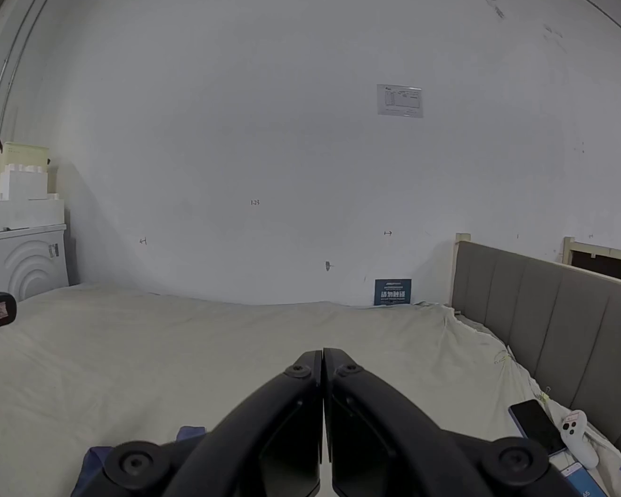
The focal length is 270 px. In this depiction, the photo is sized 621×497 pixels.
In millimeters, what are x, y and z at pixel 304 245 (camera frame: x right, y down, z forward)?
(-27, -13, 1214)

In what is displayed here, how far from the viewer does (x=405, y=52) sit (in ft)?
3.44

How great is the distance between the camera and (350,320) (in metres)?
1.01

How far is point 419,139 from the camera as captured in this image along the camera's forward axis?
1.11m

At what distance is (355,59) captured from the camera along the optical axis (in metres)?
1.07

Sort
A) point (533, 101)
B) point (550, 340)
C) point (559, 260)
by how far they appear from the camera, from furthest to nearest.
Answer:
1. point (559, 260)
2. point (533, 101)
3. point (550, 340)

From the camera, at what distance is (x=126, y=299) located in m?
1.08

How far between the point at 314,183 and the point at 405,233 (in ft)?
1.58

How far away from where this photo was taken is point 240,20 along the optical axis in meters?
1.07

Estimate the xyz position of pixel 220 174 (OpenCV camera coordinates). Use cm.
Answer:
(-42.9, -34.8, 119.6)

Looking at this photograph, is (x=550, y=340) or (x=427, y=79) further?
(x=427, y=79)

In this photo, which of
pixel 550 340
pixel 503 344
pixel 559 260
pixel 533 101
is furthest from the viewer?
pixel 559 260

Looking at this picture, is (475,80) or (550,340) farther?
(475,80)

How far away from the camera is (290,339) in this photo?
0.84 metres

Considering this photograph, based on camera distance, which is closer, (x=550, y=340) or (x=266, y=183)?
(x=550, y=340)

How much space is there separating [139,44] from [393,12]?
4.980 feet

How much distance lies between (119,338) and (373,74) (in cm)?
151.5

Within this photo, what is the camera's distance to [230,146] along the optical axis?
1.18 meters

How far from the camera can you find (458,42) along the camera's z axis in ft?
3.31

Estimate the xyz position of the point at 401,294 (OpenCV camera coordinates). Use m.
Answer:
(0.431, 0.223, 1.214)

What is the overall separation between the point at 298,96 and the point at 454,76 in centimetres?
81.3

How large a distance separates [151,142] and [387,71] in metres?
1.26

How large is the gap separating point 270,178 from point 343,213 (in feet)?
1.21
